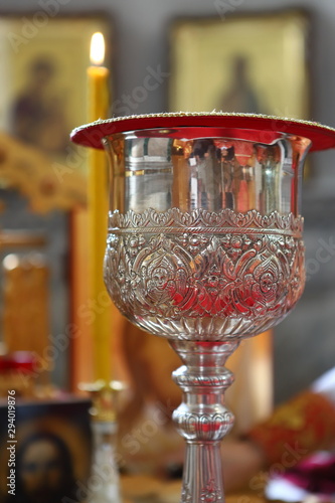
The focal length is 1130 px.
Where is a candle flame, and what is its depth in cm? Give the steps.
Location: (97, 48)
Edge pixels: (97, 63), (98, 31)
Span in pixels = √((98 − 97)² + (63 − 31)²) = 32 px
Real span ≈ 2.4 cm
Distance from the camera = focal length × real span / span in pixels = 1130 × 2.4 / 32 = 84.8 cm
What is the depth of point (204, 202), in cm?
66.4
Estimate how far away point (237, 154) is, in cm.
67.1
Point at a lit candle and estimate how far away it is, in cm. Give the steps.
Location: (100, 214)
Edge pixels: (97, 33), (100, 377)
Span in pixels = √((100 − 97)² + (377 − 33)²) = 344 px
Real span ≈ 25.0 cm
Distance from the camera = focal length × real span / span in pixels = 1130 × 25.0 / 344 = 82.1 cm
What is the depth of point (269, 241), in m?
0.68
